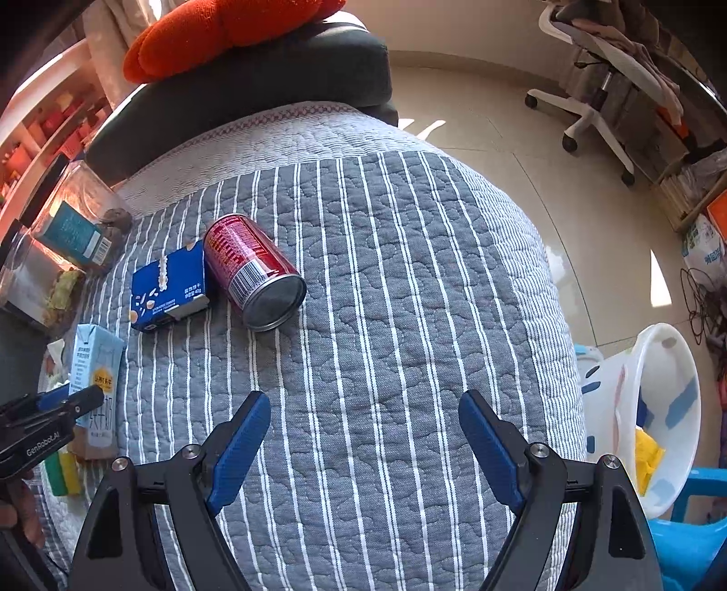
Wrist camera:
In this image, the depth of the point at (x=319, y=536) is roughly 151 millimetres.
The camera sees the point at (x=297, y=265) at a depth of 221 millimetres.
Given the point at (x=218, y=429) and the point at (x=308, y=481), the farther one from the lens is the point at (x=308, y=481).
